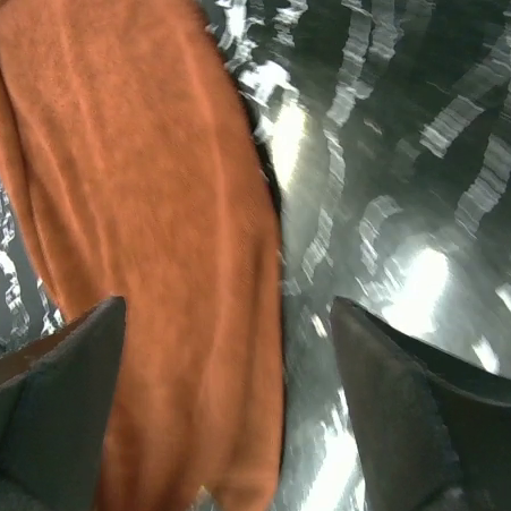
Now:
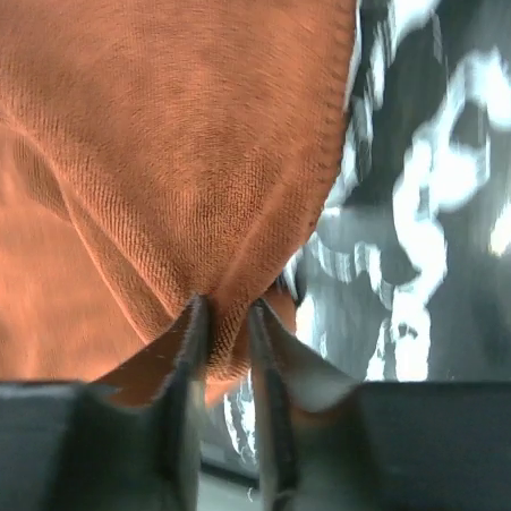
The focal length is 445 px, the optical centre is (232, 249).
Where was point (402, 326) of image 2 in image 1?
out of view
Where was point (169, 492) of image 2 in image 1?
on the gripper
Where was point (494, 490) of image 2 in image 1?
on the gripper
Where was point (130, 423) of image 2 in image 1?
on the gripper
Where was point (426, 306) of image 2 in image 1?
out of view
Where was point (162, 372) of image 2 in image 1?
on the gripper
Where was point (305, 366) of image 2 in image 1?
on the gripper
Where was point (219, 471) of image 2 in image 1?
out of view
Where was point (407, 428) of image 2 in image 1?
on the gripper
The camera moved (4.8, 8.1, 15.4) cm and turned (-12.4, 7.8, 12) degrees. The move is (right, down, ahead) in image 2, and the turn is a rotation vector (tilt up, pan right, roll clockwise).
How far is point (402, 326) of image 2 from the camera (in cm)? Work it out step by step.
In image 1: out of view, so can't triangulate
Depth: about 18.5 cm
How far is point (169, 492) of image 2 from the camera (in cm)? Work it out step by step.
In image 1: it moves with the camera, so can't triangulate
Depth: about 6.5 cm
